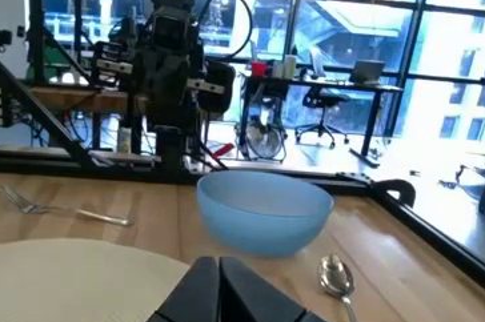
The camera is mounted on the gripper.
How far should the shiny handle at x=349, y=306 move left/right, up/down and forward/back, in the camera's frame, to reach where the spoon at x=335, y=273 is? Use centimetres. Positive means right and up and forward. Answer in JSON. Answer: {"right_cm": -0.4, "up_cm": 2.9, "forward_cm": 3.1}
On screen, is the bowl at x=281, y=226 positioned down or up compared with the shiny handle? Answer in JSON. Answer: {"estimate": "up"}
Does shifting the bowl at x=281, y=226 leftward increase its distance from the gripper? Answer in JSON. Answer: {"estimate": false}
